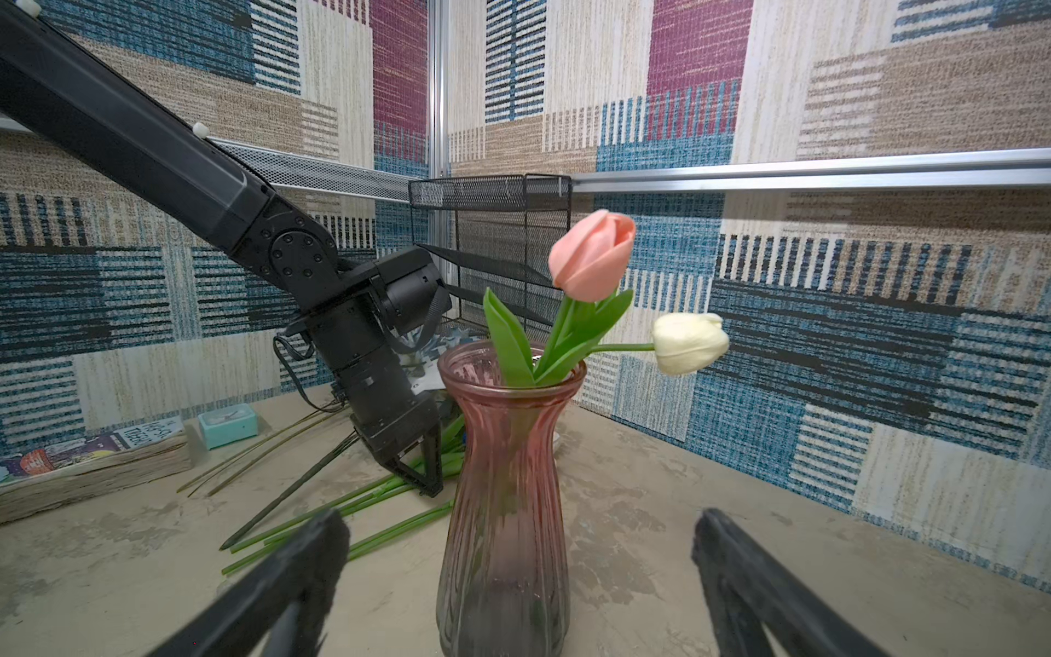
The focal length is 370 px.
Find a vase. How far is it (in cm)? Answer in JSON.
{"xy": [505, 573], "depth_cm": 24.8}
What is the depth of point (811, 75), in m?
0.449
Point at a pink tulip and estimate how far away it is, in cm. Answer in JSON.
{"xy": [589, 256], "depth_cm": 16.2}
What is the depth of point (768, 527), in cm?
42.6
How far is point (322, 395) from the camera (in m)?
0.687
